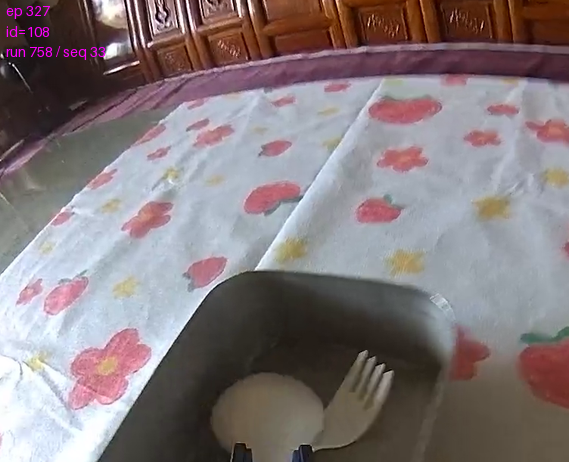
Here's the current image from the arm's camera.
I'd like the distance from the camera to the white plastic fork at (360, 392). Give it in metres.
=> It's roughly 0.211 meters from the lens.
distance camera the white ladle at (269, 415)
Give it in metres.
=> About 0.210 meters.
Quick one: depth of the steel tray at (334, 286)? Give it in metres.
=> It's about 0.219 meters away.
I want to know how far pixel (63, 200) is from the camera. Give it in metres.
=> Around 0.577 meters.
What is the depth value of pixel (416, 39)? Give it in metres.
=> It's about 1.124 meters away.
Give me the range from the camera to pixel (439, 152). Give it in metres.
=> Somewhere near 0.395 meters.
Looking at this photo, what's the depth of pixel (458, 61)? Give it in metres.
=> The depth is 0.920 meters.
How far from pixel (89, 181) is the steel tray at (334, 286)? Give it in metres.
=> Close to 0.489 meters.
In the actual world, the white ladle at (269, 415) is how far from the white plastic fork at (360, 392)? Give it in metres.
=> Straight line: 0.045 meters.
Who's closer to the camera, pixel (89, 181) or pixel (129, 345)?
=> It's pixel (129, 345).
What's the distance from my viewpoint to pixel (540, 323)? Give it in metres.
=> It's about 0.225 meters away.
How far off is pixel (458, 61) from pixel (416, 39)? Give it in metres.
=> My estimate is 0.246 meters.
